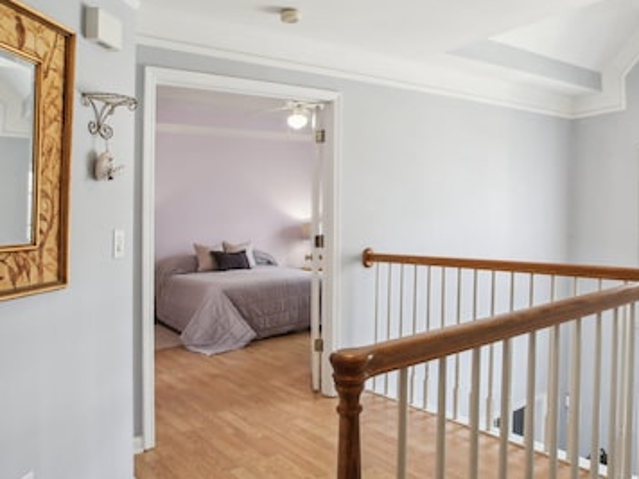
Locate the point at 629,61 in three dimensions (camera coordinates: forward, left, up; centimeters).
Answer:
(449, -285, 164)

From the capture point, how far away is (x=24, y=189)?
1692 mm

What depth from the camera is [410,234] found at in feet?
12.5

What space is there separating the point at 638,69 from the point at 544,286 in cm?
217

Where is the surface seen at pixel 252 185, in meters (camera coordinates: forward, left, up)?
(7.14, 0.89, 0.75)

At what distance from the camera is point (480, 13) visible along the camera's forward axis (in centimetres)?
276

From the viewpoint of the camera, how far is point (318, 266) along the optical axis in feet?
11.5

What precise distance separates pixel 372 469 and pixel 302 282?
3037 millimetres

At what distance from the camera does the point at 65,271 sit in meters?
1.88

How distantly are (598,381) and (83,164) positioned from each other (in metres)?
1.92

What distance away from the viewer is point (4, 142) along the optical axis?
5.29 ft

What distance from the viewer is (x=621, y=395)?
1763 mm

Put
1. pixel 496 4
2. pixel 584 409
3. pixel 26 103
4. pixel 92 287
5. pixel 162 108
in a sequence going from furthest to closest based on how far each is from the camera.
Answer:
pixel 162 108
pixel 584 409
pixel 496 4
pixel 92 287
pixel 26 103

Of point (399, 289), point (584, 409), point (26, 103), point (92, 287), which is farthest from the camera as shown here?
point (584, 409)

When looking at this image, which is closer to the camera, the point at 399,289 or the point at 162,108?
the point at 399,289

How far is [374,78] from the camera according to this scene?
357 cm

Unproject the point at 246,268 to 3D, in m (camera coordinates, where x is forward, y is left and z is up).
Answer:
(6.18, 0.82, -0.31)

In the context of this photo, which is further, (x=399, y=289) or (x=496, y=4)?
(x=399, y=289)

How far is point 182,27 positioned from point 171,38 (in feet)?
0.28

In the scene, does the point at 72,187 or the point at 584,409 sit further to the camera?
the point at 584,409

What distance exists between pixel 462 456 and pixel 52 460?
1735 millimetres

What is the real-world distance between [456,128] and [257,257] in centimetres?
341

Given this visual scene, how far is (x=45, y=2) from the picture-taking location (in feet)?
5.76
